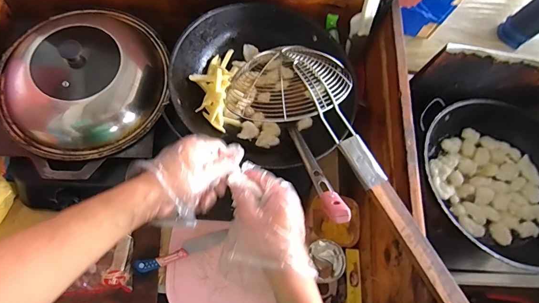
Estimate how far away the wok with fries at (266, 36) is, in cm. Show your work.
Edge pixels: (168, 71), (350, 71)
True span ≈ 33.7 cm
Apparent span = 350 - 168 = 182 px
Focal length ≈ 360 px
Distance from the camera = focal length × true span / apparent span = 360 × 33.7 / 182 = 66.7 cm
